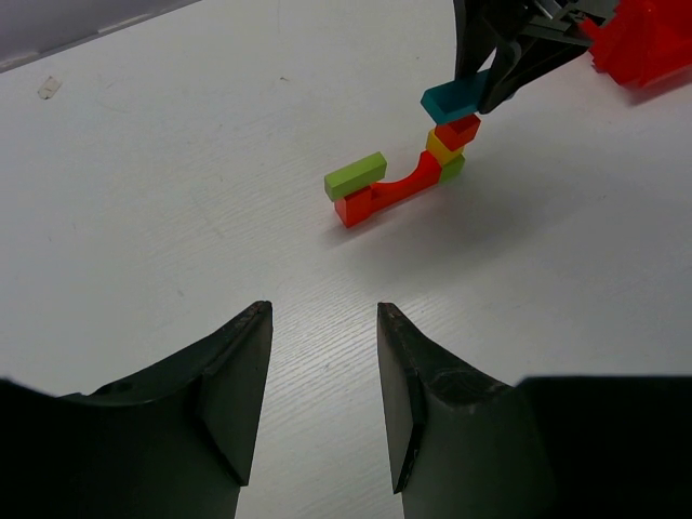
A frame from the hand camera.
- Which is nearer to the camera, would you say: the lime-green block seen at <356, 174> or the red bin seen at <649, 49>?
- the lime-green block
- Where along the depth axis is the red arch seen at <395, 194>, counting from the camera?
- 388 mm
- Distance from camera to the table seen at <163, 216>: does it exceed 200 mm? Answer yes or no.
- yes
